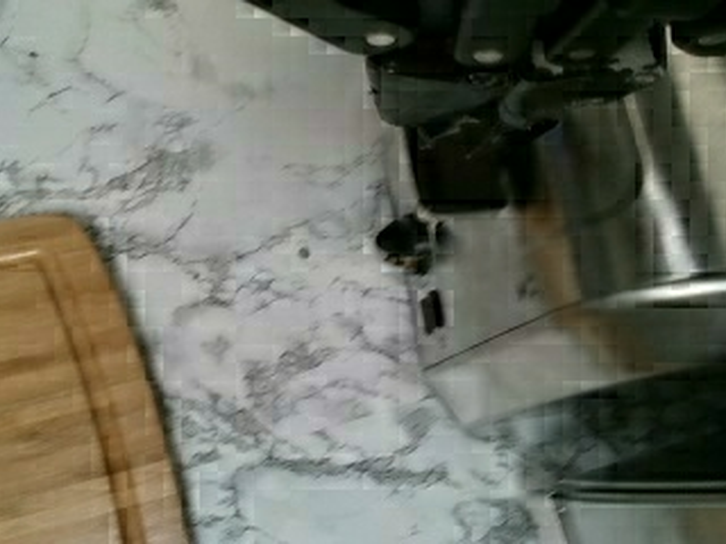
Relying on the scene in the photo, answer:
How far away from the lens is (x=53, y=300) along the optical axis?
305mm

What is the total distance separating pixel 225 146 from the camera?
1.173 feet

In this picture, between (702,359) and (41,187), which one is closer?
(702,359)

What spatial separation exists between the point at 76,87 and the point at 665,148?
11.35 inches

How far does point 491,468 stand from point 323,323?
10.5 cm

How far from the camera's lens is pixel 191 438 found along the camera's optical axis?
12.49 inches

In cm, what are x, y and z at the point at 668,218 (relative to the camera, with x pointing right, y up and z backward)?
(7.7, 1.3, -18.1)

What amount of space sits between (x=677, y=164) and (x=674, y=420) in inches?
8.42

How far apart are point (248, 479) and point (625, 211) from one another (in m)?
0.209

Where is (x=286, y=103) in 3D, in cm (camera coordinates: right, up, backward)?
(-4.0, 9.0, -37.0)

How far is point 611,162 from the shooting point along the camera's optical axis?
0.619 feet

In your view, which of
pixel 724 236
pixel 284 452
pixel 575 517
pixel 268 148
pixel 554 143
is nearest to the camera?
pixel 724 236

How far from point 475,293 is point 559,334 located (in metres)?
0.048

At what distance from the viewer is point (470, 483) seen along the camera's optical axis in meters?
0.333

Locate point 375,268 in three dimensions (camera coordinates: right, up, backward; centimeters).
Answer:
(0.6, 0.2, -35.3)

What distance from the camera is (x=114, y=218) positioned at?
0.338 m

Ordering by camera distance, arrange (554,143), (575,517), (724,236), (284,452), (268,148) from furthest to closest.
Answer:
1. (268,148)
2. (284,452)
3. (575,517)
4. (554,143)
5. (724,236)

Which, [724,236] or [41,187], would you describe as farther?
[41,187]

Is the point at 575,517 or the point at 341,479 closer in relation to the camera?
the point at 575,517

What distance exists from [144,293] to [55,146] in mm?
89

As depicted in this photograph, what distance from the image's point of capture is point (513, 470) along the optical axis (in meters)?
0.337

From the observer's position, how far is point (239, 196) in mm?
352

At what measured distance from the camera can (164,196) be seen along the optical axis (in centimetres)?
34.5
